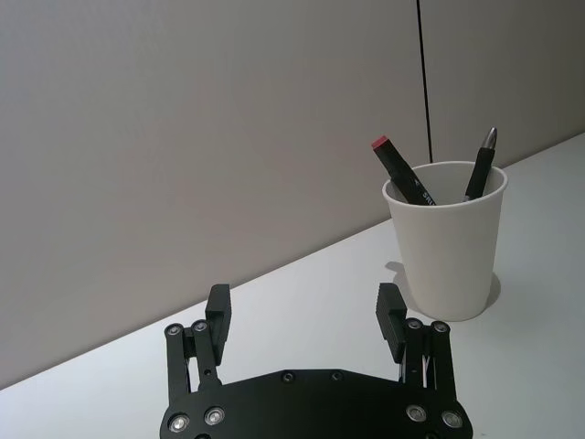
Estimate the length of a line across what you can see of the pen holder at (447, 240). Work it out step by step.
Actual size ≈ 13.2 cm
Edge pixels: (424, 314), (449, 161)
Size in the image = √((449 - 424)² + (314 - 161)²) = 155 px
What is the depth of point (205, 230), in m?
0.39
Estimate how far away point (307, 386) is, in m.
0.11
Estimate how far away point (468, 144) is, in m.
0.50
